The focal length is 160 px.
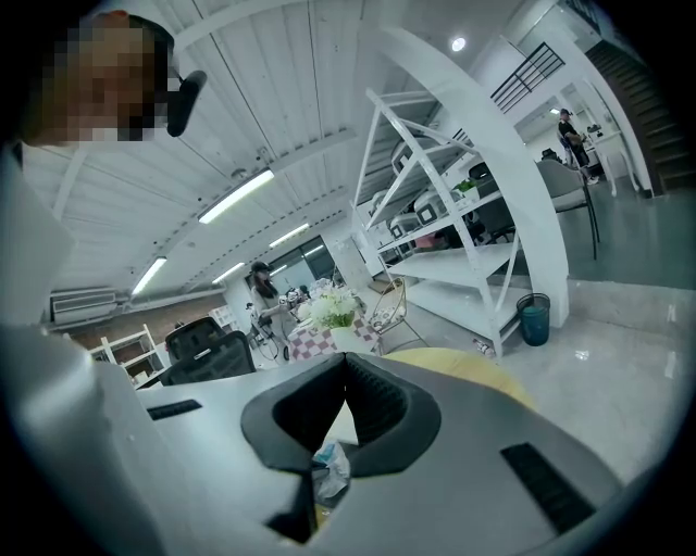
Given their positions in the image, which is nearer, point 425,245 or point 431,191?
point 431,191

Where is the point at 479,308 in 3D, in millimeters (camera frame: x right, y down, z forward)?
(1158, 305, 1213)

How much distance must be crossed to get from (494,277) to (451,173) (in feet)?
10.769

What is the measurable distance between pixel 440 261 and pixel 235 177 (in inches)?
94.76

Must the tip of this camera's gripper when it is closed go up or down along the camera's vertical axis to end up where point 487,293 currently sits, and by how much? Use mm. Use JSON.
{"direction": "down", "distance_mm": 61}

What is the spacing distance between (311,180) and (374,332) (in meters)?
3.031

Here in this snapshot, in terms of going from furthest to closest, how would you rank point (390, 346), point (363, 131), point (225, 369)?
point (363, 131)
point (390, 346)
point (225, 369)

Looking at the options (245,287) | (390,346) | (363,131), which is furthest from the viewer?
(245,287)

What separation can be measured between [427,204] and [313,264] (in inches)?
154.18

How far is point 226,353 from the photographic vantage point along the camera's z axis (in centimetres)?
71.7

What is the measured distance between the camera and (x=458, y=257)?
1.391 m

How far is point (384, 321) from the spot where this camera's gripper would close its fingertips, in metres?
1.365

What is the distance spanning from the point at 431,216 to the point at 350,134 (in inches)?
75.69

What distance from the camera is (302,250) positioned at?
4682 mm

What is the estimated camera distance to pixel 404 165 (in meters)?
1.091

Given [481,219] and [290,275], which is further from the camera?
[290,275]

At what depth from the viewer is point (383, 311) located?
156.7 cm

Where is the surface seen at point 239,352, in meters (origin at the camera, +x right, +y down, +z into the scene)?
(-0.626, 0.450, 0.792)

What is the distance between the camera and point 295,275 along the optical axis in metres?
4.527

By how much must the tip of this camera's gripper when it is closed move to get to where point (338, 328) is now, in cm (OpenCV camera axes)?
(-1.9, 9.1, 31.9)

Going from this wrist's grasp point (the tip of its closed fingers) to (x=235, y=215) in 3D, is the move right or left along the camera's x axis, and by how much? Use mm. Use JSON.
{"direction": "left", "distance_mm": 2105}

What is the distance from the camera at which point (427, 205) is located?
3.957 feet

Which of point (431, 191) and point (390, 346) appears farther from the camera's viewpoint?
point (390, 346)

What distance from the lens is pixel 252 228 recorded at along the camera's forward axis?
342.9cm

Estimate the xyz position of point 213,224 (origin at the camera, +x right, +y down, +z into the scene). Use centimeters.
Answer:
(-244.3, -91.7, 241.4)

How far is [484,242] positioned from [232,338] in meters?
2.628

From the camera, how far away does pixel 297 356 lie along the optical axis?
4.099 ft
